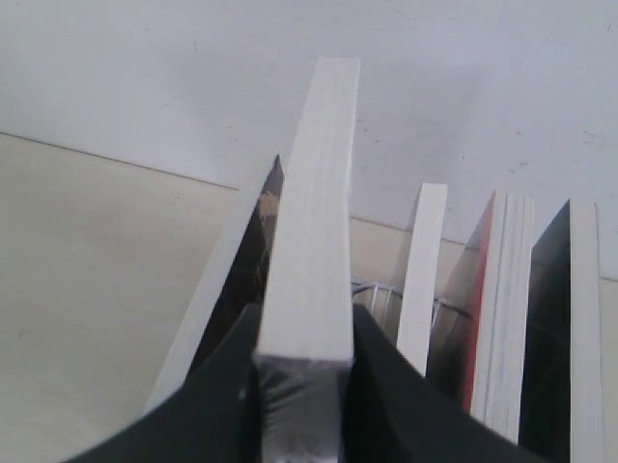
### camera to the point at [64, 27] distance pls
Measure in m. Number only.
0.373

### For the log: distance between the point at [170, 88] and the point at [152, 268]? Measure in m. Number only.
0.167

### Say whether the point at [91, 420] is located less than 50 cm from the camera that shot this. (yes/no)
Yes

